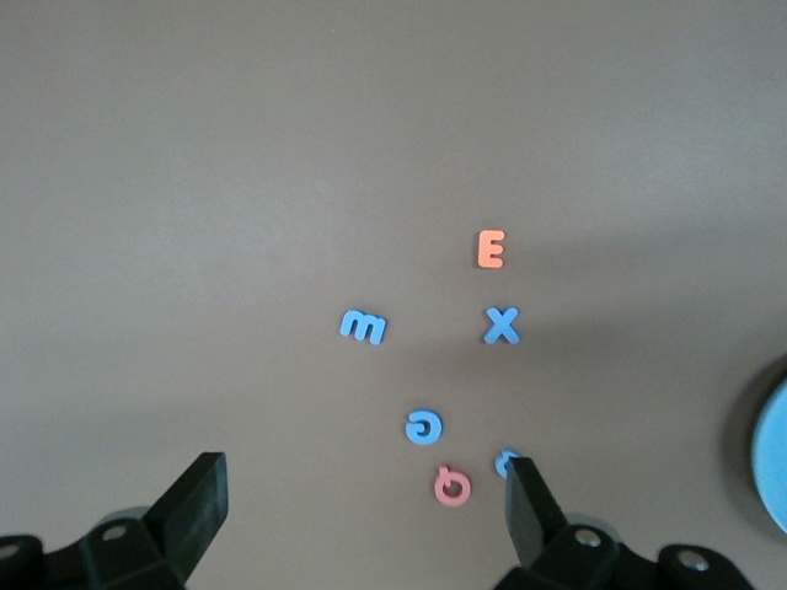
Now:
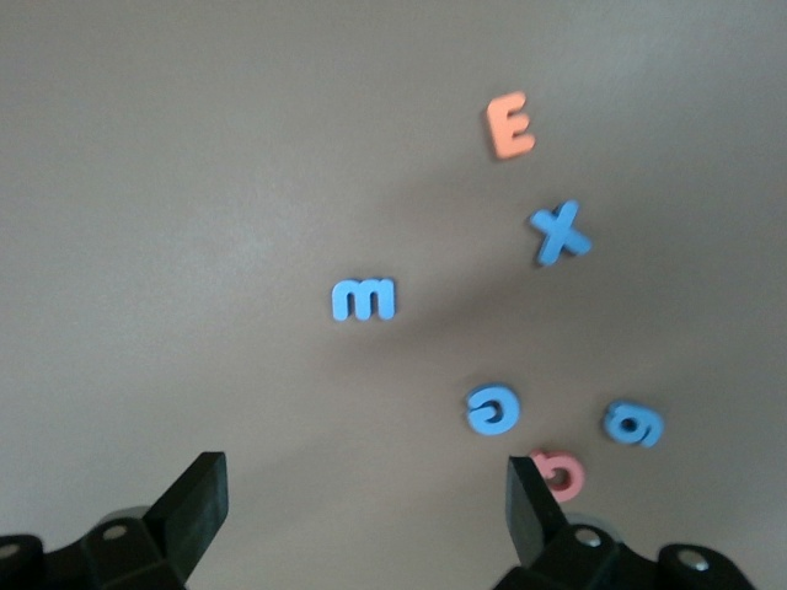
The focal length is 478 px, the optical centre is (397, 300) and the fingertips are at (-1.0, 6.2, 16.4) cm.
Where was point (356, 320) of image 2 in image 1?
[354, 338]
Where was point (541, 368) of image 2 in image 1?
[464, 409]
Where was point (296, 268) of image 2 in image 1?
[326, 292]
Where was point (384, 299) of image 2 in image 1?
[376, 331]
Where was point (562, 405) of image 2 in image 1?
[470, 438]
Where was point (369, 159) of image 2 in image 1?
[395, 239]
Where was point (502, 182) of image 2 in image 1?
[475, 281]
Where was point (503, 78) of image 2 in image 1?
[495, 218]
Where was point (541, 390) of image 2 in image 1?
[460, 424]
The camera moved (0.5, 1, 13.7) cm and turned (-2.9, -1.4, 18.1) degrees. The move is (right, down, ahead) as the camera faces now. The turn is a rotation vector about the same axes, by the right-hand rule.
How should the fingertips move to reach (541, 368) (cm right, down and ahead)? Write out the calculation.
Match in image 1: (464, 409)
Lens distortion: small
Corrected for the turn = (464, 409) rotated by (2.9, 1.4, -18.1) degrees = (502, 357)
Shift in x = 502 - 541 = -39 px
Pixels from centre = 502 - 397 = 105 px
Depth = (focal length · move right - pixels from centre · move ahead) / shift = (478 · 0.5 - 105 · 13.7) / (-39) = (239 - 1438.5) / (-39) = -1199.5 / (-39) = 30.8 cm
Right of the camera = (x - centre x) · depth / focal length = (541 - 397) · 30.8 / 478 = 9.3 cm
Down from the camera = (y - centre y) · depth / focal length = (368 - 300) · 30.8 / 478 = 4.4 cm
Offset = (right, down, depth) - fingertips = (9.3, 4.4, 30.8) - (-1.0, 6.2, 16.4) = (10.3, -1.8, 14.4) cm
Between the fingers? no
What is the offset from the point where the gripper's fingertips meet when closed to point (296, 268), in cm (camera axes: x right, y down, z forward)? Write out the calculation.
Match in image 1: (326, 292)
Lens distortion: small
Corrected for the turn = (326, 292) rotated by (2.9, 1.4, -18.1) degrees = (335, 289)
Shift in x = 335 - 296 = 39 px
Pixels from centre = 335 - 397 = -62 px
Depth = (focal length · move right - pixels from centre · move ahead) / shift = (478 · 0.5 - (-62) · 13.7) / 39 = (239 - (-849.4)) / 39 = 1088.4 / 39 = 27.9 cm
Right of the camera = (x - centre x) · depth / focal length = (296 - 397) · 27.9 / 478 = -5.9 cm
Down from the camera = (y - centre y) · depth / focal length = (268 - 300) · 27.9 / 478 = -1.9 cm
Offset = (right, down, depth) - fingertips = (-5.9, -1.9, 27.9) - (-1.0, 6.2, 16.4) = (-4.9, -8.1, 11.5) cm
Between the fingers? no
